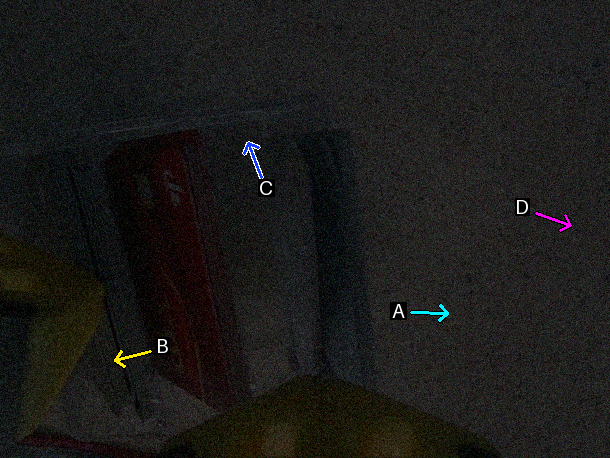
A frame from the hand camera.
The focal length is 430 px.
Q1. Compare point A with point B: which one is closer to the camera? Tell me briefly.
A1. Point B, by the look of it.

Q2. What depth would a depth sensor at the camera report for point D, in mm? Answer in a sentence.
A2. I'd estimate 192 mm.

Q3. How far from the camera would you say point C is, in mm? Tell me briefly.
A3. About 174 mm from the camera.

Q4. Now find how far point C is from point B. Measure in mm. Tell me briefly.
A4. Approximately 94 mm.

